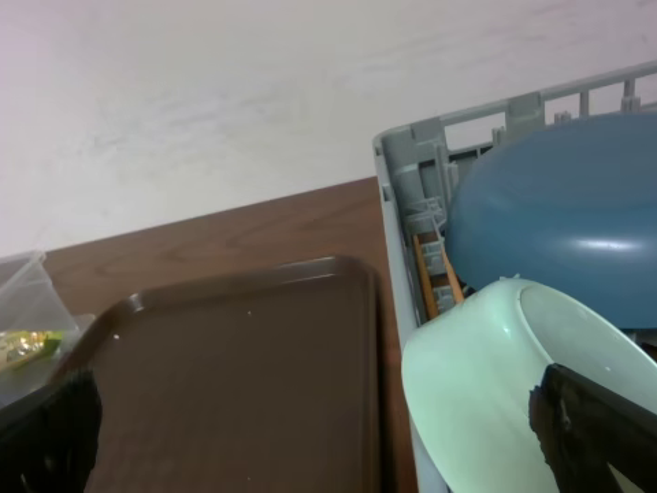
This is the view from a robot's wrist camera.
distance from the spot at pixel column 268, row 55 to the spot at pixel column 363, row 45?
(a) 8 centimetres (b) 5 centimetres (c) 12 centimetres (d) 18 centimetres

c

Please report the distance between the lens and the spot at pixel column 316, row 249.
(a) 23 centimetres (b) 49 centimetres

b

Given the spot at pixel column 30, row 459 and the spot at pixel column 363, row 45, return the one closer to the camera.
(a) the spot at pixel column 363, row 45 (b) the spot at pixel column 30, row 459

b

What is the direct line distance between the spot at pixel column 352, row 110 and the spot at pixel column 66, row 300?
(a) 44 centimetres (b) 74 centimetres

a

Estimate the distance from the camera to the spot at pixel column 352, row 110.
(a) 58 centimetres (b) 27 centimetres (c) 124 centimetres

a

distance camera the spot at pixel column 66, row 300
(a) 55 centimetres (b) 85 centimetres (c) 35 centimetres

a

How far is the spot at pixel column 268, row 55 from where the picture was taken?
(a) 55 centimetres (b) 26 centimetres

a

